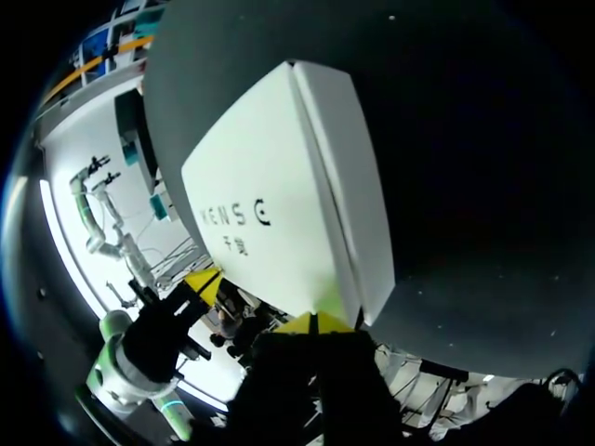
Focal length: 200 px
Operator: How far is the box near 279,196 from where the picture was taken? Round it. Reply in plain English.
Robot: Around 0.08 meters.
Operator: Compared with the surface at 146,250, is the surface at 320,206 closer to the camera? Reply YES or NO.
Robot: YES
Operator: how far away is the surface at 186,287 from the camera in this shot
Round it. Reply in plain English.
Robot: About 0.19 meters from the camera.
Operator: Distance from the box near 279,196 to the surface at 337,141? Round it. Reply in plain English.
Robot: Best guess: 0.03 meters.
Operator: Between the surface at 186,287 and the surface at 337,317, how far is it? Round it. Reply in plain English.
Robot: 0.18 meters or so.
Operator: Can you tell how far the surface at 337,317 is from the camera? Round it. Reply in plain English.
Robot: Estimated at 0.10 meters.
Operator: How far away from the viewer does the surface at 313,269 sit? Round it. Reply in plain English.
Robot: 0.09 meters or so.
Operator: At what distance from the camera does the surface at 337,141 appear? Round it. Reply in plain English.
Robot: Its depth is about 0.07 meters.
